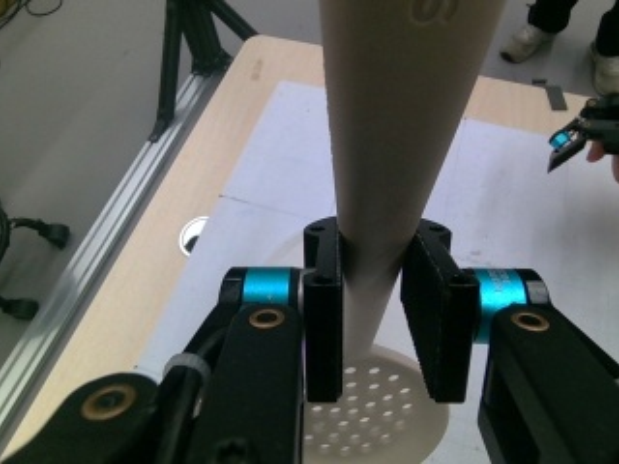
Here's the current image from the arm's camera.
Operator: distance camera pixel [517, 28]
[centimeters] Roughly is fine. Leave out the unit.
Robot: 144
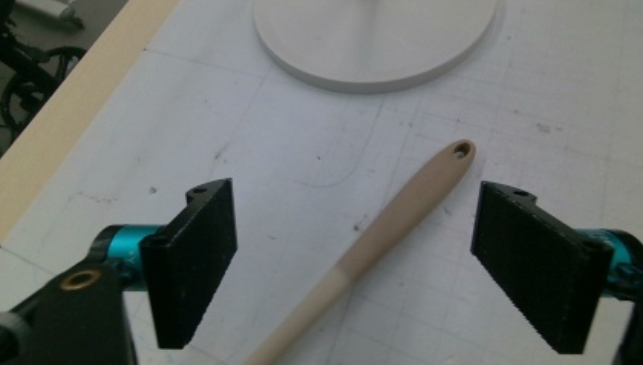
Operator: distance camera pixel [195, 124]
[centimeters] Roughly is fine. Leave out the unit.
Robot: 27
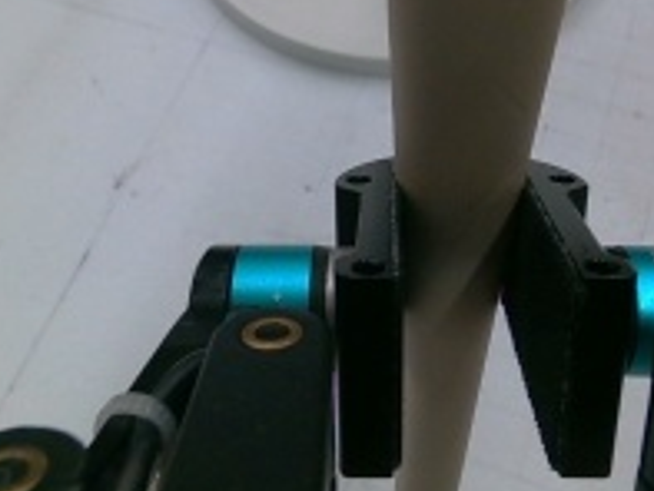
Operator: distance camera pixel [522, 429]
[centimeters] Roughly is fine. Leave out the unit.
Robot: 25
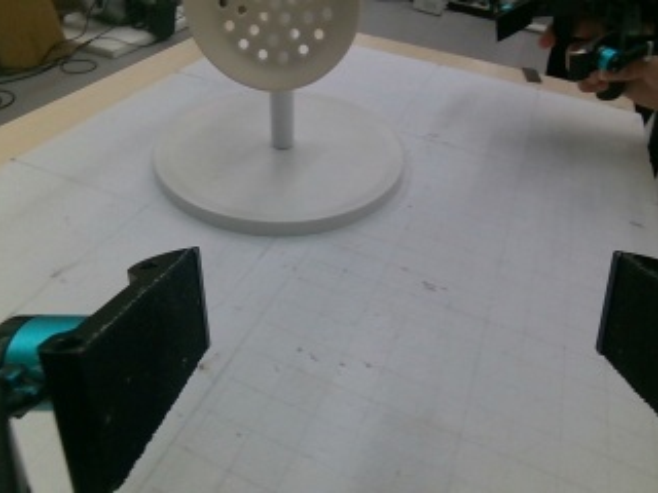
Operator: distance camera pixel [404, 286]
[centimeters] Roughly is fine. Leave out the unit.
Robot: 29
